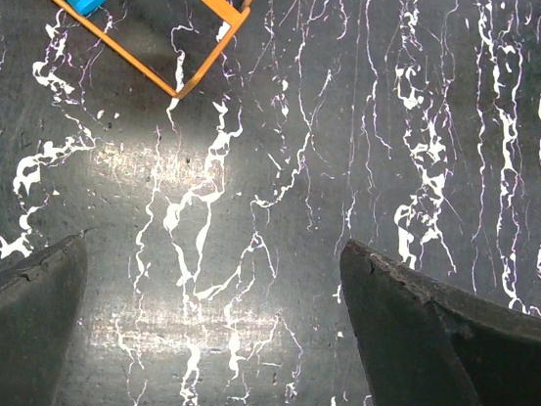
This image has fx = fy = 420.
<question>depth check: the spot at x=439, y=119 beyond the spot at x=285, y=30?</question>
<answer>yes</answer>
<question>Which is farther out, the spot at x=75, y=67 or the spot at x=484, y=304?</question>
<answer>spot at x=75, y=67</answer>
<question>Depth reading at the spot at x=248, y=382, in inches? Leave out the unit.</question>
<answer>13.3</answer>
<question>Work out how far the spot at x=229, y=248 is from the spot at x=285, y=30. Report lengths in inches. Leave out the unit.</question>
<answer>7.5</answer>
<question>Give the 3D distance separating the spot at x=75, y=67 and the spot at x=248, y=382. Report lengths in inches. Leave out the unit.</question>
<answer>10.8</answer>
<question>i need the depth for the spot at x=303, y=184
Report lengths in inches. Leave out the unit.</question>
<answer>14.4</answer>
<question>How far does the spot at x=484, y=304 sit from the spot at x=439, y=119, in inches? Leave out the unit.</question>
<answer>14.7</answer>
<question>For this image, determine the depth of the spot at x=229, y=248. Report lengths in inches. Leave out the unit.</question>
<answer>13.2</answer>
